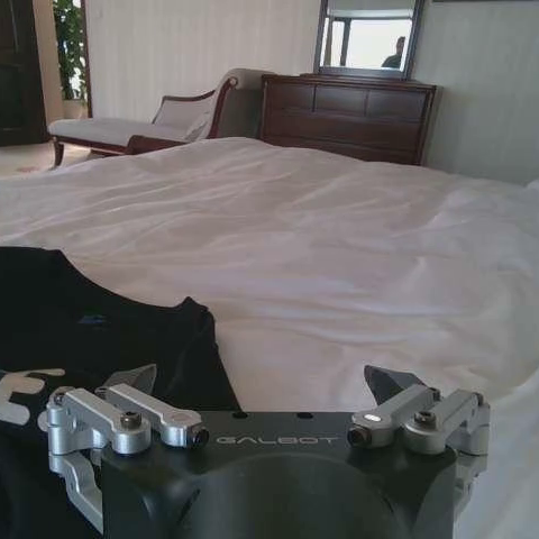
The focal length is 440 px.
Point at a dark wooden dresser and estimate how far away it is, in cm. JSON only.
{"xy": [362, 118], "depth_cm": 282.6}
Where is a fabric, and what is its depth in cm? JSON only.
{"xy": [331, 264], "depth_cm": 62.3}
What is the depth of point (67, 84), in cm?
542.5
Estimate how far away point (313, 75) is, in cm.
310.7
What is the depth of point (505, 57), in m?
2.751
